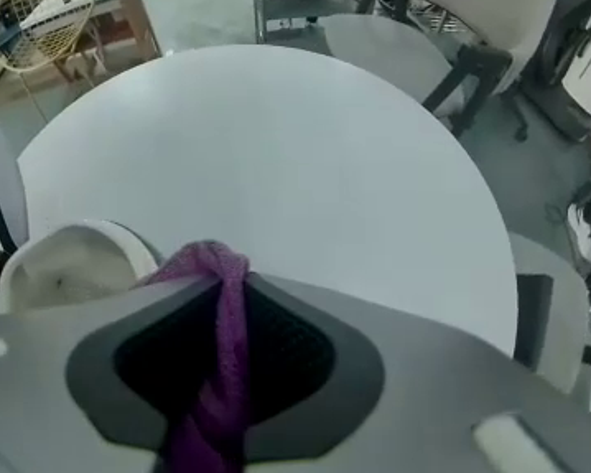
Tell me the distance between the camera and point (228, 99). [centimeters] Round it. Tell me briefly.
=> Roughly 20 centimetres from the viewpoint.
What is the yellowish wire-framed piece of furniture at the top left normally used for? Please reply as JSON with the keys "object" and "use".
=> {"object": "wire chair", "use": "sitting on"}
From this vantage point, how far off is the round white table at (333, 172), in centimeters? Round it. Tell me briefly.
=> I'd estimate 19 centimetres.
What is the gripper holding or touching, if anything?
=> It is holding a twisted purple cloth.
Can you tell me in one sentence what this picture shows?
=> A gripper with a twisted purple cloth is seen over a round white table, with a pale round container at the left and several chairs on a grey-green floor around it.
